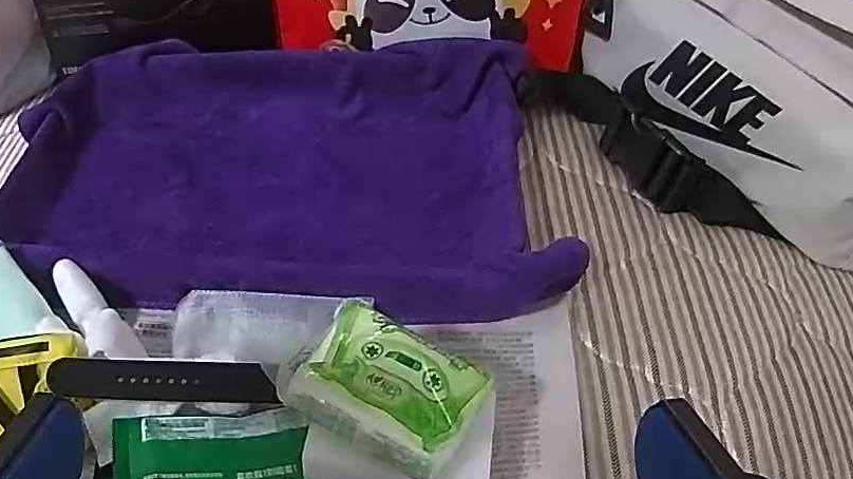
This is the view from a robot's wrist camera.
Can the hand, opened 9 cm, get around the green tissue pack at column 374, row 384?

yes

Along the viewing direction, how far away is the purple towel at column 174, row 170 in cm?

44.0 cm

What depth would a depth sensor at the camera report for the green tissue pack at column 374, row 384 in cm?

25.7 cm

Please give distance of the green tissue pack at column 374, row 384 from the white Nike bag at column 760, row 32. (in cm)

30.7 cm

